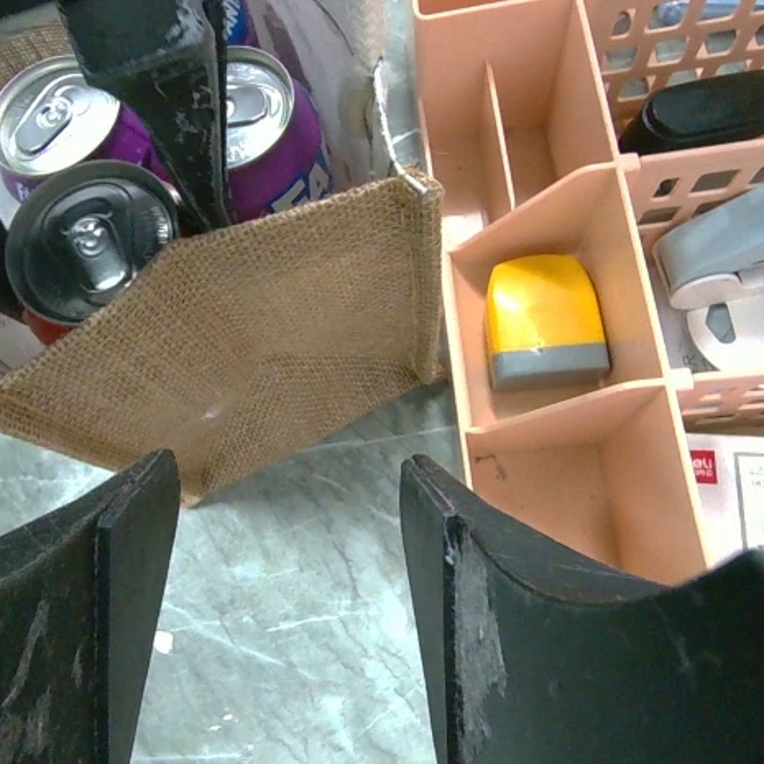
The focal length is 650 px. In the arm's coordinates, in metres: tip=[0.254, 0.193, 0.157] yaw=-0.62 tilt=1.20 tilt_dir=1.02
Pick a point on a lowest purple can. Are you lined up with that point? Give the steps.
Lowest purple can: at (50, 120)
Spot straight below the gripper: (366, 523)
Error right in the image ≈ -0.103 m
Error up in the image ≈ 0.137 m
Image right, in the arm's axes = (cos(yaw), sin(yaw)) = (cos(-0.62), sin(-0.62)) = (0.814, -0.581)
Image up, in the arm's axes = (-sin(yaw), cos(yaw)) = (0.581, 0.814)
Move = error right * image right + error up * image up = -0.103 * (0.814, -0.581) + 0.137 * (0.581, 0.814) = (-0.004, 0.171) m
Goal = tip + move = (0.254, 0.193) + (-0.004, 0.171) = (0.250, 0.364) m
Length of the move = sqrt((-0.004)^2 + 0.171^2) = 0.171 m
Lined up (within 0.02 m)? 0.171 >= 0.02, so no
